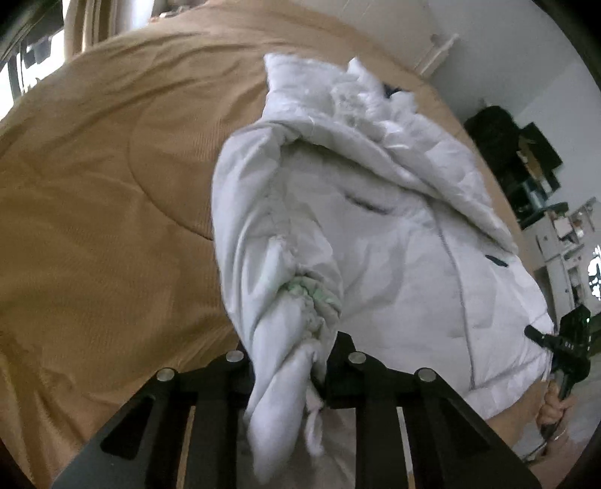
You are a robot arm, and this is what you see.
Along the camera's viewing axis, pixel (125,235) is 0.14 meters out.
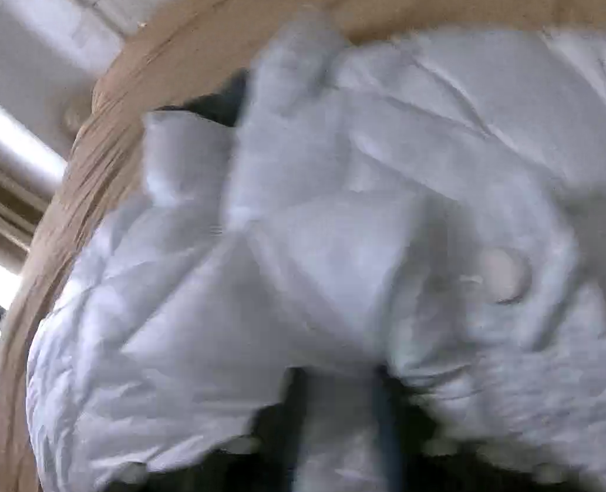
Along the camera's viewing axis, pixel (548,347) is 0.08 meters out.
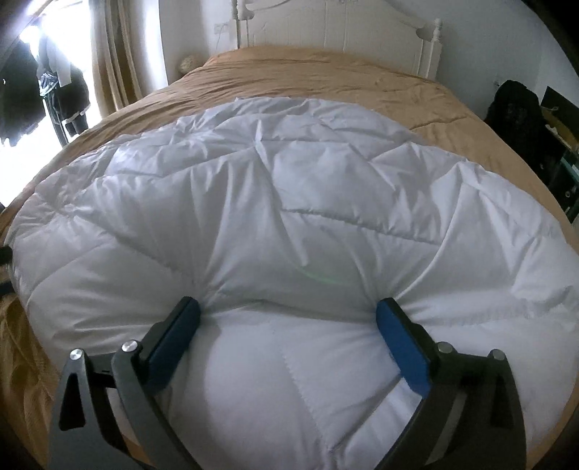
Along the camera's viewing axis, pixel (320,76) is 0.67 meters out.
